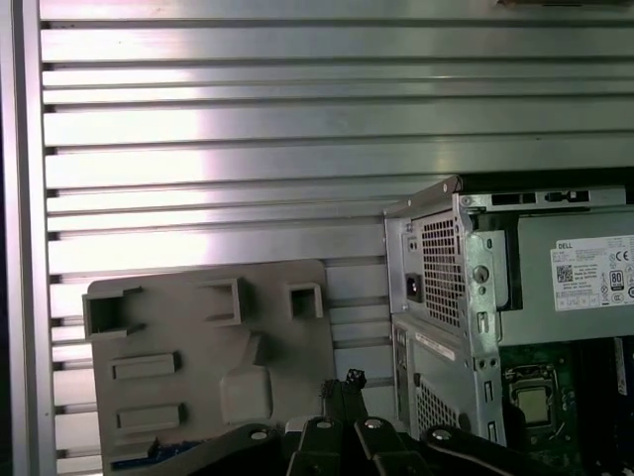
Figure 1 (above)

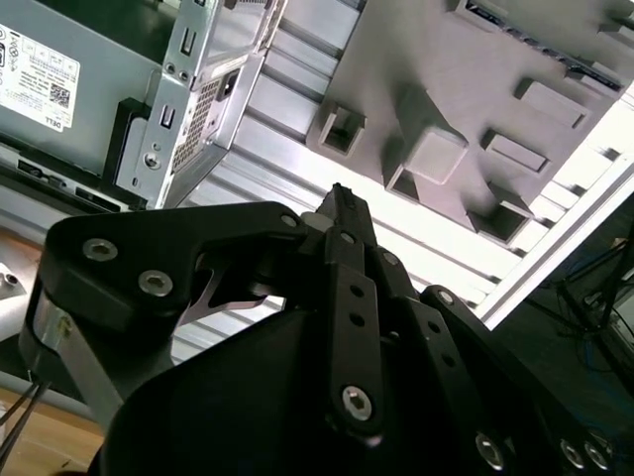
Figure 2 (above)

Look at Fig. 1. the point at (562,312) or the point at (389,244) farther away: The point at (389,244)
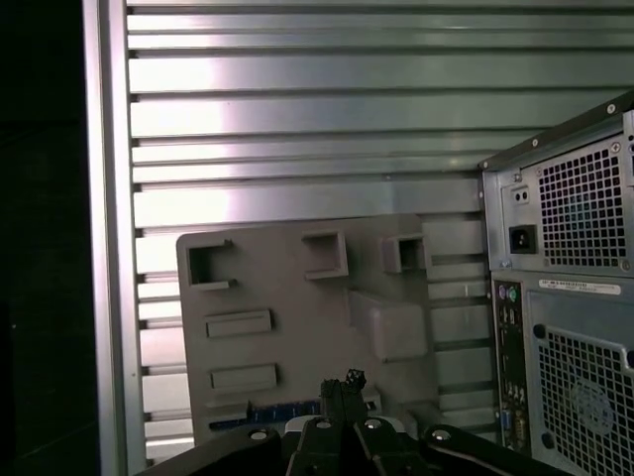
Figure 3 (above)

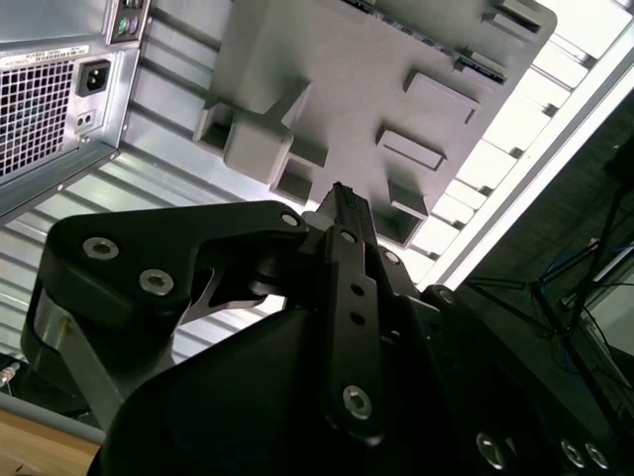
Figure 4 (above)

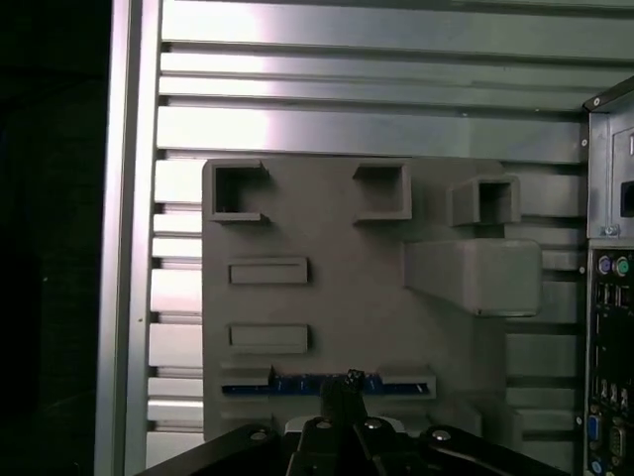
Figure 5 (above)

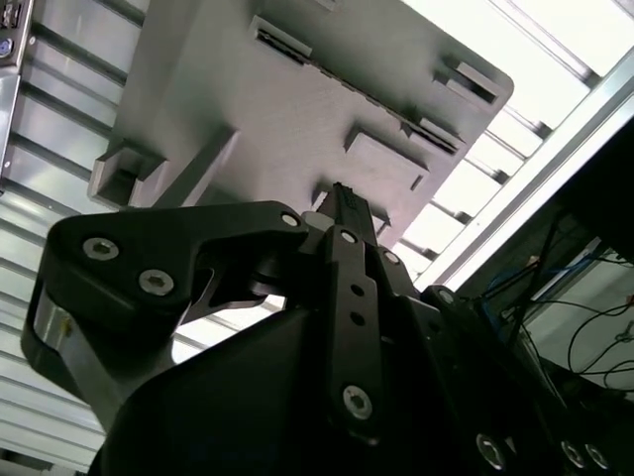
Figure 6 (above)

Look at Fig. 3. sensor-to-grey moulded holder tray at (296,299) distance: 0.342 m
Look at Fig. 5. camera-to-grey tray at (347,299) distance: 0.279 m
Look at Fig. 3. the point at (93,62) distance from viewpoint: 0.340 m
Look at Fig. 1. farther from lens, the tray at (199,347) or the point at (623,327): The tray at (199,347)
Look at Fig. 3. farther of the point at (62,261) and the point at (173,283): The point at (62,261)
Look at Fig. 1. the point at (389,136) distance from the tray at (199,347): 0.273 m
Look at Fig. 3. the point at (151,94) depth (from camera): 0.345 m
